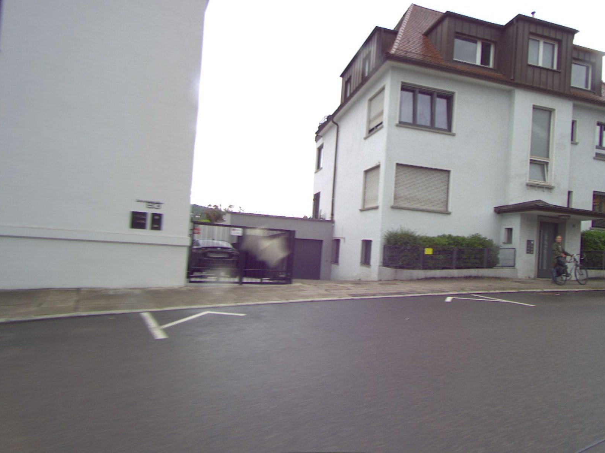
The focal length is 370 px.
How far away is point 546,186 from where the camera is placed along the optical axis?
48.7ft

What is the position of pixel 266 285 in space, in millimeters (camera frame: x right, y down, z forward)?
(-913, 1470, 9722)

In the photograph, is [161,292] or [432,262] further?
[432,262]

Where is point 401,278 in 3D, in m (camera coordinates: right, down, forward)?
(3.29, 1.65, 12.18)

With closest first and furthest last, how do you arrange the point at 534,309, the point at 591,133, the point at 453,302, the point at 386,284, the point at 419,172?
the point at 534,309 → the point at 453,302 → the point at 386,284 → the point at 419,172 → the point at 591,133

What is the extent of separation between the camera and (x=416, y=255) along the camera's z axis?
43.3ft

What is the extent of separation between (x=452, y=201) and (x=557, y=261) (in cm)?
410

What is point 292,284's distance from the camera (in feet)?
33.7

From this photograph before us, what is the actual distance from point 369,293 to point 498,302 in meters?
2.92

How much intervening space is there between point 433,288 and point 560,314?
3416 millimetres

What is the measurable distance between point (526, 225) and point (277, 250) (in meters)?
9.60

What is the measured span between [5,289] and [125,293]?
237 centimetres

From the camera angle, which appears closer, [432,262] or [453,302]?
[453,302]

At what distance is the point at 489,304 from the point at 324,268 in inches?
474

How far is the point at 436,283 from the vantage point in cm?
1085

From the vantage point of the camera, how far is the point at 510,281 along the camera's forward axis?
11.8 m

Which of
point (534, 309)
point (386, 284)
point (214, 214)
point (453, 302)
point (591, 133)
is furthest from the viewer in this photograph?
point (214, 214)

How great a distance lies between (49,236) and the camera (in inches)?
335

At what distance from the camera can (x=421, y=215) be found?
14.0m

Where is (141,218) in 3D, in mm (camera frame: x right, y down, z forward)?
(-3820, -188, 9178)

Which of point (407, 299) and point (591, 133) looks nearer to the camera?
point (407, 299)

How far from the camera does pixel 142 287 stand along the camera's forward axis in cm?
898

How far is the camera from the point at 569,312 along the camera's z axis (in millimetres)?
6999
